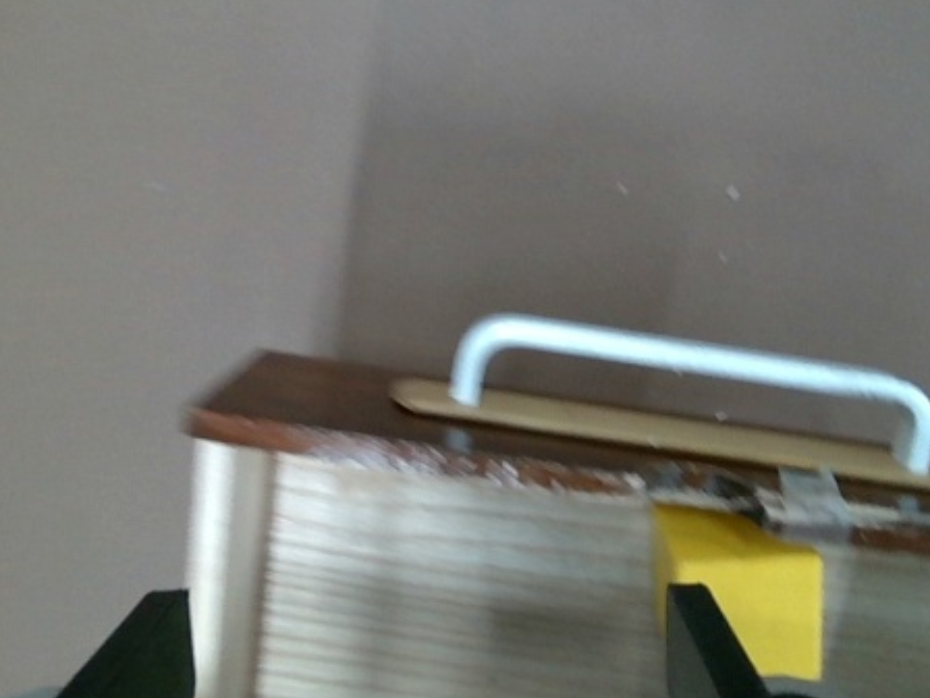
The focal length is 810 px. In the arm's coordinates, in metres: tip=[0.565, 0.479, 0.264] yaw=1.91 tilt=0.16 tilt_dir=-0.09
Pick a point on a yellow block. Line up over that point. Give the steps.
Yellow block: pixel (762, 580)
Going straight down, the gripper lands at: (465, 426)
Offset right in the image ≈ 0.095 m
Offset up in the image ≈ -0.053 m
Image right, in the arm's axes = (cos(yaw), sin(yaw)) = (cos(1.91), sin(1.91)) = (-0.333, 0.943)
Image up, in the arm's axes = (-sin(yaw), cos(yaw)) = (-0.943, -0.333)
Move = offset right · image right + offset up · image up = 0.095 · (-0.333, 0.943) + (-0.053) · (-0.943, -0.333) = (0.018, 0.107) m
New position = tip + move = (0.565, 0.479) + (0.018, 0.107) = (0.583, 0.586) m
Length of the move = √(0.018² + 0.107²) = 0.109 m
Lined up already (within 0.02 m)? 0.109 ≥ 0.02, so no
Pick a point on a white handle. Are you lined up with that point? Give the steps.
White handle: pixel (505, 331)
Going straight down, the gripper lands at: (465, 426)
Offset right in the image ≈ 0.012 m
Offset up in the image ≈ 0.023 m
Image right, in the arm's axes = (cos(yaw), sin(yaw)) = (cos(1.91), sin(1.91)) = (-0.333, 0.943)
Image up, in the arm's axes = (-sin(yaw), cos(yaw)) = (-0.943, -0.333)
Move = offset right · image right + offset up · image up = 0.012 · (-0.333, 0.943) + 0.023 · (-0.943, -0.333) = (-0.026, 0.004) m
New position = tip + move = (0.565, 0.479) + (-0.026, 0.004) = (0.539, 0.483) m
Length of the move = √((-0.026)² + 0.004²) = 0.026 m
Lined up (within 0.02 m)? 0.026 ≥ 0.02, so no
